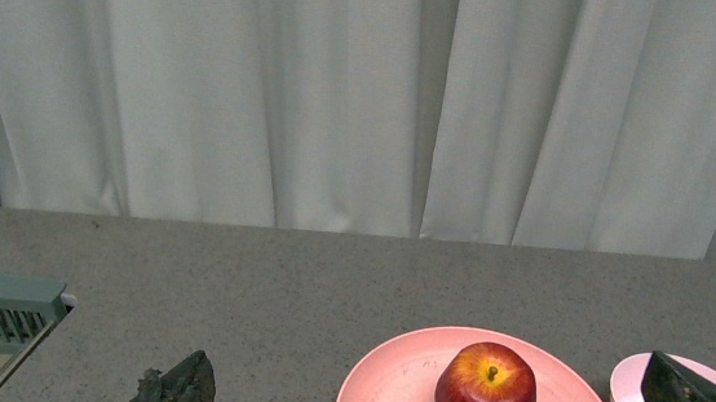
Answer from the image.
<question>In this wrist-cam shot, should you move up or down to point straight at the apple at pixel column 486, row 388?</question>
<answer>down</answer>
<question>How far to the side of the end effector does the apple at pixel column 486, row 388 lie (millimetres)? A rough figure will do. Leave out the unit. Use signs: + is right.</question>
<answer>73</answer>
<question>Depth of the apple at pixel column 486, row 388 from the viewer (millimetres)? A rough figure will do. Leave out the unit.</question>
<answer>385</answer>
